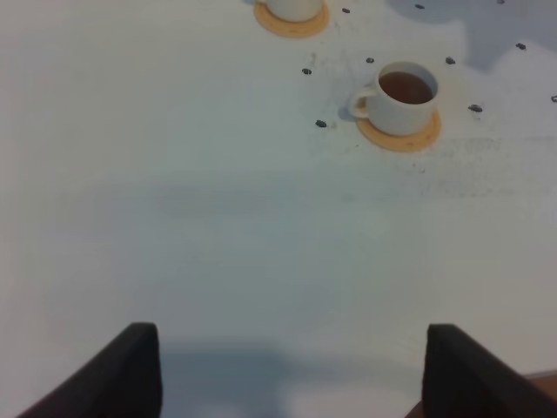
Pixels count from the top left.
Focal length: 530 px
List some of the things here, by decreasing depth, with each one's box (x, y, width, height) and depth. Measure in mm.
round wooden coaster: [254, 1, 75, 37], 495 mm
round wooden coaster: [356, 110, 85, 42], 429 mm
white coffee cup: [349, 62, 90, 74], 410 mm

